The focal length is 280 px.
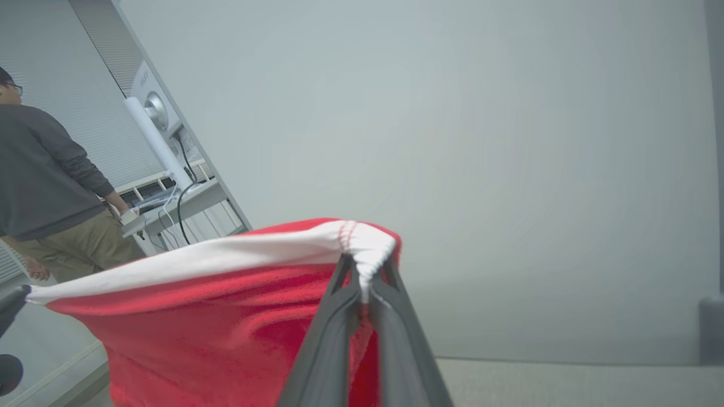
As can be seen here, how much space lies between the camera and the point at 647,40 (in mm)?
275

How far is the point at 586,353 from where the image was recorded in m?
0.489

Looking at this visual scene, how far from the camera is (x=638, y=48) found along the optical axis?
0.912ft

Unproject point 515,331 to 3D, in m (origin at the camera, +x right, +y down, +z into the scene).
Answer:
(0.289, 0.201, 0.527)

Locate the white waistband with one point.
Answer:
(215, 255)

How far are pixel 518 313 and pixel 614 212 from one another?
0.233 meters

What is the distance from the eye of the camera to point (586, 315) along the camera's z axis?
1.529 ft

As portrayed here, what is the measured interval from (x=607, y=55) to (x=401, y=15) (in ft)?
0.759

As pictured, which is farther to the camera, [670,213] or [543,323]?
[543,323]

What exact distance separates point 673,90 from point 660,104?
0.102 feet

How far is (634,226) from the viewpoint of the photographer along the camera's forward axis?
37.2 cm

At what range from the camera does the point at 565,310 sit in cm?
47.3

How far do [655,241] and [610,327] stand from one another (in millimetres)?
171

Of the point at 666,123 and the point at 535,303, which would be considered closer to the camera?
the point at 666,123

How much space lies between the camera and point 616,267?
40.8 centimetres

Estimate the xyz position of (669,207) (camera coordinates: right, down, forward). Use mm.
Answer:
(414, -25, 360)

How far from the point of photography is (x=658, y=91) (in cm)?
29.4
